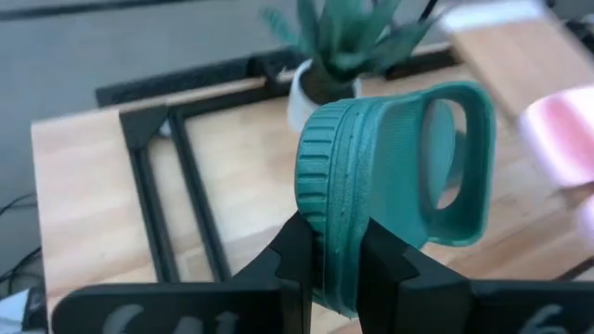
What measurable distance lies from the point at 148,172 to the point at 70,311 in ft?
1.24

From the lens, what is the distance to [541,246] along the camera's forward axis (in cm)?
46.4

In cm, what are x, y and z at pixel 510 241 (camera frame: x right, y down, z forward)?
(32.2, 11.0, 45.6)

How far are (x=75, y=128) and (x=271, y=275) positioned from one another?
43.7 centimetres

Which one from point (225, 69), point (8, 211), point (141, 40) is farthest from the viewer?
point (141, 40)

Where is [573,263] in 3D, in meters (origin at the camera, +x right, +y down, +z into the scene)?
(0.423, 0.145, 0.461)

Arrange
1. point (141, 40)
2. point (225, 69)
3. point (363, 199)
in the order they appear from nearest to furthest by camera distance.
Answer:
1. point (363, 199)
2. point (225, 69)
3. point (141, 40)

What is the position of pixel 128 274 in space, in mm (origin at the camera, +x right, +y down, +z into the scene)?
(-190, 115, 330)

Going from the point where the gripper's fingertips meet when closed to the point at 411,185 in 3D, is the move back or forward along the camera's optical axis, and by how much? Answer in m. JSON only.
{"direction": "forward", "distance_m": 0.041}

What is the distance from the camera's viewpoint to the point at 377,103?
0.317ft

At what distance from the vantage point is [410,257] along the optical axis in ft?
0.23

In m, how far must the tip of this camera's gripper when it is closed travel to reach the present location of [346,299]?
0.03

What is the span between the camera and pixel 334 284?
0.283 feet

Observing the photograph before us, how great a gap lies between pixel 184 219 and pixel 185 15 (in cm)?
165.3

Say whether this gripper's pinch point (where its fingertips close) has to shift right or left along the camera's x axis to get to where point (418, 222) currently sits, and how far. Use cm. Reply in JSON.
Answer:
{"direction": "right", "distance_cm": 5.0}

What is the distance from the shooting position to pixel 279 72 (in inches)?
18.44

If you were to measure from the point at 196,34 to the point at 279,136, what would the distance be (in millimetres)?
1441

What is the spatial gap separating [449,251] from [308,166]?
0.42 metres

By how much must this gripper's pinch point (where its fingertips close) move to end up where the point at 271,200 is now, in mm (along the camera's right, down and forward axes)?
(-49, 23, 300)

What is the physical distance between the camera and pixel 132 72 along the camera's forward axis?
142.7 centimetres

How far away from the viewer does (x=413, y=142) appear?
14.6 centimetres

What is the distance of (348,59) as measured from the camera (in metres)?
0.34

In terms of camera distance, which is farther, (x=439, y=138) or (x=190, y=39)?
(x=190, y=39)

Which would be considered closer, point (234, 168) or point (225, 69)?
point (234, 168)

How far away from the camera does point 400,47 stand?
1.073 ft

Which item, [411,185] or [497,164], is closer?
[411,185]

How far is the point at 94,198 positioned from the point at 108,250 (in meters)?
0.07
